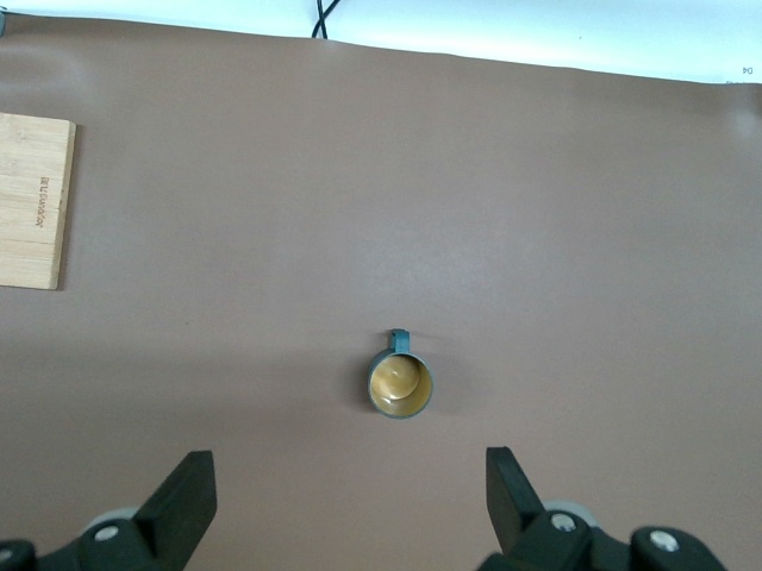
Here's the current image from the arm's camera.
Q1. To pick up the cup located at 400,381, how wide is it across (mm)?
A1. 85 millimeters

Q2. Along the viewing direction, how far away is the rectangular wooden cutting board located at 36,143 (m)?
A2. 0.630 meters

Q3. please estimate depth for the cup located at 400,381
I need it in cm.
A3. 64.6 centimeters

